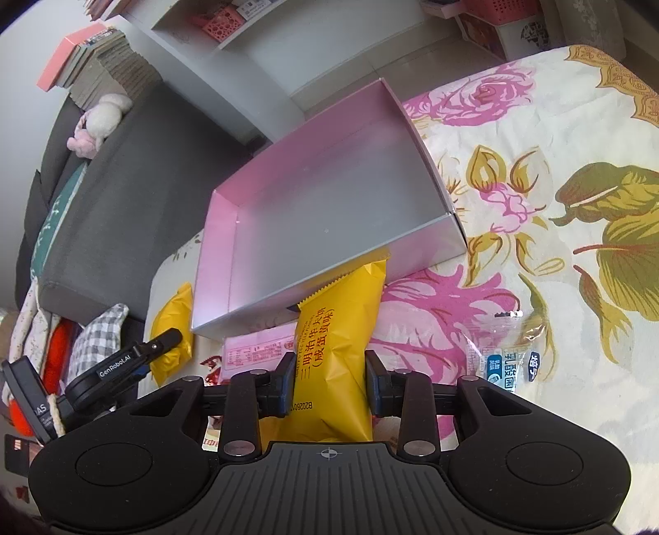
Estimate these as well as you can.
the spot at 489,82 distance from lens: 9.3 inches
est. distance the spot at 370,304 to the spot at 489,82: 11.1 inches
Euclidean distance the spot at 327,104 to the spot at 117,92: 29.1 inches
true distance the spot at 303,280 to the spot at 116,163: 26.4 inches
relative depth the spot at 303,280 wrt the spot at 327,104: -31.3 inches
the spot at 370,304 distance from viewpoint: 5.4 inches
